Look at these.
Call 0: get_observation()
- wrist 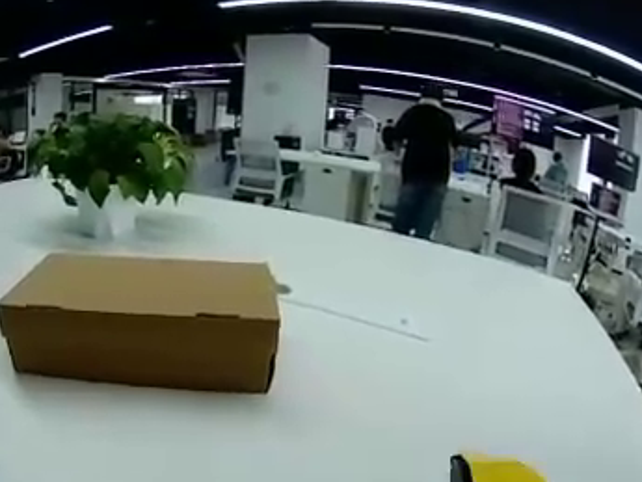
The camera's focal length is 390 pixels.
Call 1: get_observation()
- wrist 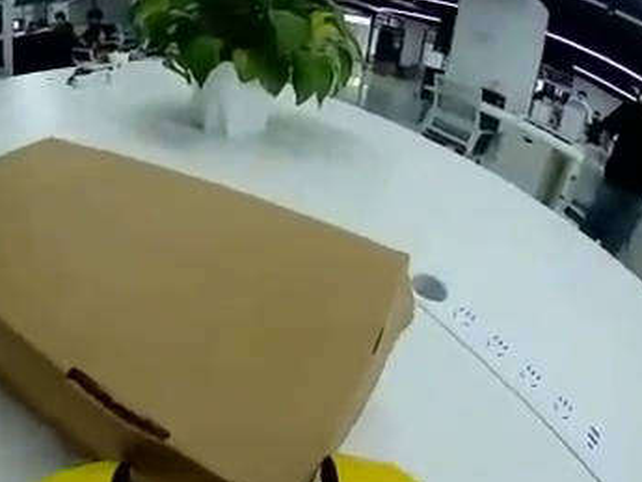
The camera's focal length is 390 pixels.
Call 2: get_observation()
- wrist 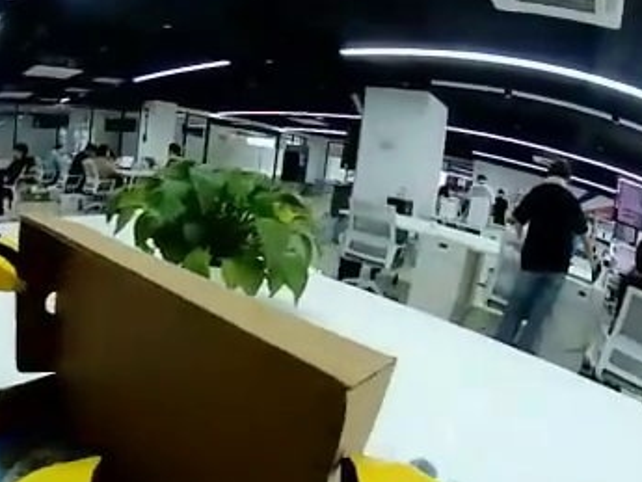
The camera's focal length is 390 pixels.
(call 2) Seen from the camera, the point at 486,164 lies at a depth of six hundred sixteen centimetres.
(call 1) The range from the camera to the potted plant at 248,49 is fifty-two centimetres.
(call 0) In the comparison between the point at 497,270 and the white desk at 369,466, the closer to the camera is the white desk at 369,466.
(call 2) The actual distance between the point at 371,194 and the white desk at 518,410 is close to five hundred twenty-four centimetres.
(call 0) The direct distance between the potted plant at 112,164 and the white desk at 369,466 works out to seventy-two centimetres.
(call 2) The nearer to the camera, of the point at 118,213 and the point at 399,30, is the point at 118,213.
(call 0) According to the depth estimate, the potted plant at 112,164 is seventy-two centimetres from the camera.
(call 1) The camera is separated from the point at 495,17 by four hundred thirty-four centimetres.
